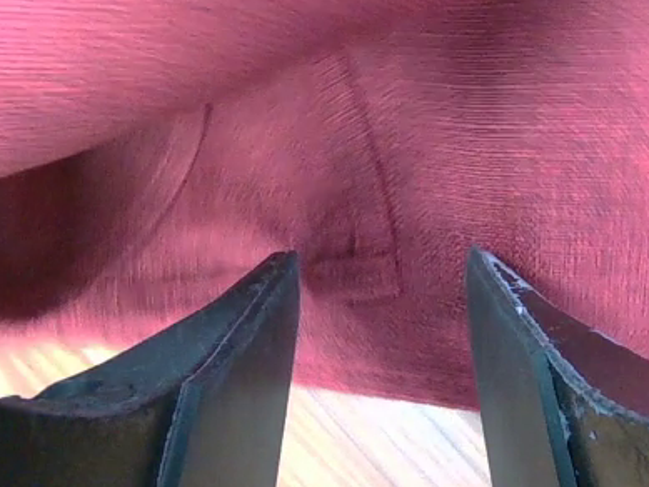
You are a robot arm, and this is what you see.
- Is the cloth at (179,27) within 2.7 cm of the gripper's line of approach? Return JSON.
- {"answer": false}
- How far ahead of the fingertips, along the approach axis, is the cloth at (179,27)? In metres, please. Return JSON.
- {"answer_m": 0.009}
